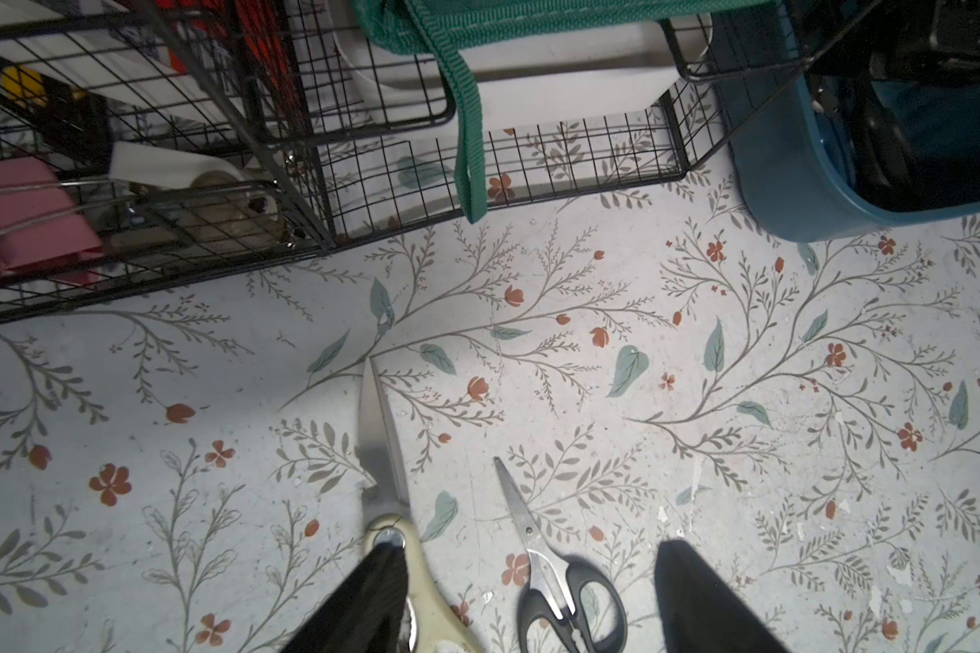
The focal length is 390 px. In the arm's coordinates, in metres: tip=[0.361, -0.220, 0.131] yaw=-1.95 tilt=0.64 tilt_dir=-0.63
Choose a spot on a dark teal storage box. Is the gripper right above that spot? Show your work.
Dark teal storage box: at (975, 132)
Going straight down, the gripper lands at: (486, 475)
Gap right in the image ≈ 0.309 m
Gap up in the image ≈ 0.196 m
Image right, in the arm's axes = (cos(yaw), sin(yaw)) = (cos(-1.95), sin(-1.95)) = (-0.370, -0.929)
Image up, in the arm's axes = (-sin(yaw), cos(yaw)) = (0.929, -0.370)
Move = gap right * image right + gap up * image up = 0.309 * (-0.370, -0.929) + 0.196 * (0.929, -0.370) = (0.068, -0.360) m
Goal = tip + move = (0.361, -0.220) + (0.068, -0.360) = (0.429, -0.580) m
Length of the move = sqrt(0.068^2 + (-0.360)^2) = 0.366 m
Lined up (within 0.02 m)? 0.366 >= 0.02, so no
